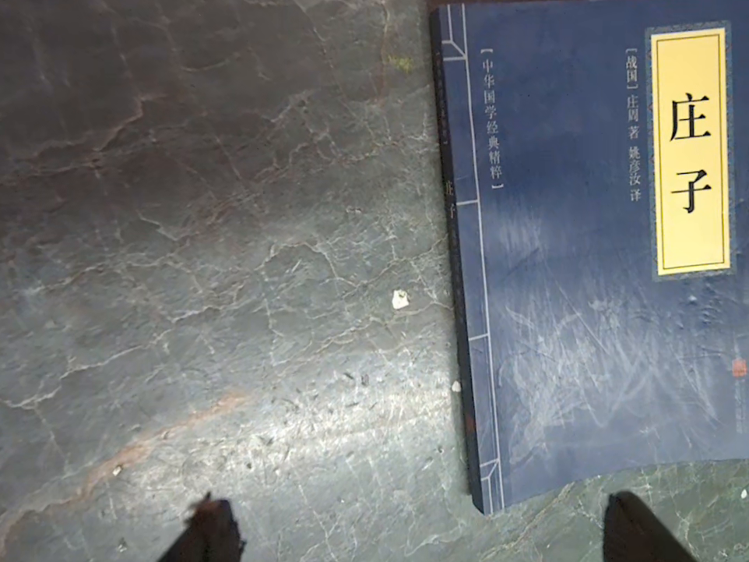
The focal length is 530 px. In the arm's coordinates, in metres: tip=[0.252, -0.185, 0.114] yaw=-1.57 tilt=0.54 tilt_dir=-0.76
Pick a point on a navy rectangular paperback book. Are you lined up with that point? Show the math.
Navy rectangular paperback book: at (602, 97)
Going straight down, the gripper lands at: (311, 349)
Gap right in the picture ~ 0.114 m
Gap up in the picture ~ 0.089 m
Picture right, in the arm's axes = (cos(yaw), sin(yaw)) = (cos(-1.57), sin(-1.57)) = (0.001, -1.000)
Picture up, in the arm's axes = (-sin(yaw), cos(yaw)) = (1.000, 0.001)
Move = gap right * picture right + gap up * picture up = 0.114 * (0.001, -1.000) + 0.089 * (1.000, 0.001) = (0.089, -0.114) m
Target = tip + move = (0.252, -0.185) + (0.089, -0.114) = (0.341, -0.299) m
Length of the move = sqrt(0.089**2 + (-0.114)**2) = 0.145 m
Lined up (within 0.02 m)? 0.145 >= 0.02, so no
